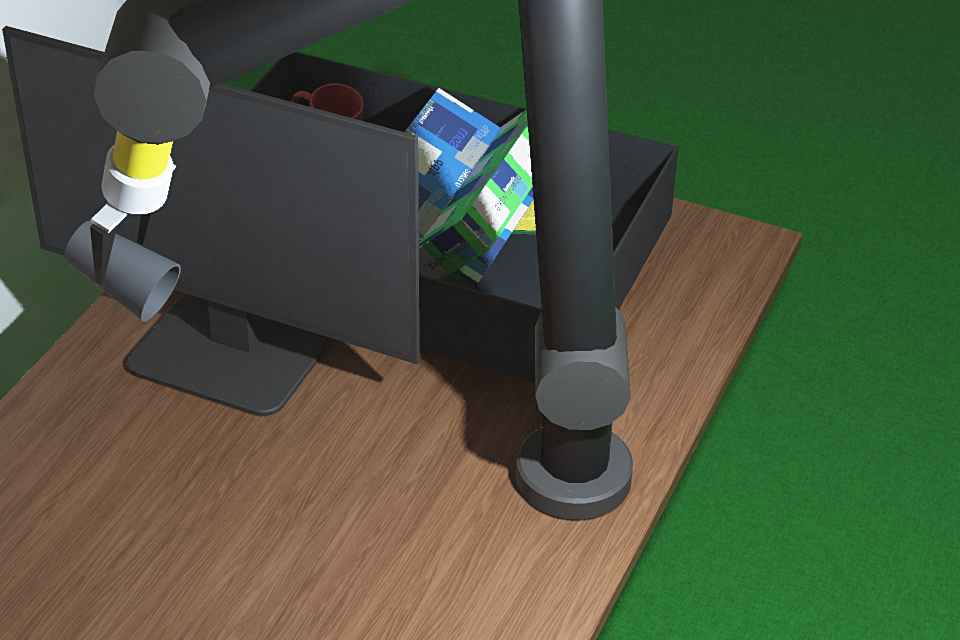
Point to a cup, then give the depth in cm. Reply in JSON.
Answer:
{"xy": [127, 272], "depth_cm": 198.9}

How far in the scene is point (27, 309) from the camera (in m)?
2.666

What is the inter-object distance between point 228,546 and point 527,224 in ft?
2.244

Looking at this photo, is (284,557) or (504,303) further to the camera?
(504,303)

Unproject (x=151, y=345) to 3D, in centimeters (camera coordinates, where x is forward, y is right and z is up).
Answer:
(238.1, -42.2, -3.3)

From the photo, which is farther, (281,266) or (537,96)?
(281,266)

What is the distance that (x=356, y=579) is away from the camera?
6.890 ft

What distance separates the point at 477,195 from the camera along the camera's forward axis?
2355 mm

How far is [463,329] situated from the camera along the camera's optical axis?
2348mm

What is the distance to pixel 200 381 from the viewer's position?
233.1 cm

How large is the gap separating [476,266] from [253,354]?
309 mm

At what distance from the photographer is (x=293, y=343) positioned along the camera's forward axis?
2388 mm

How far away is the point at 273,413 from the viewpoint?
229.8cm

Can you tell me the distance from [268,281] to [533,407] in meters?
0.365

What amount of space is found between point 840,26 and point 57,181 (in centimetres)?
255.9

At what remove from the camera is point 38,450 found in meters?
2.247

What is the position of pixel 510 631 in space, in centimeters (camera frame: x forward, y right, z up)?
(204.7, 3.4, -34.4)

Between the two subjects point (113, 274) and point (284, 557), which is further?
point (284, 557)
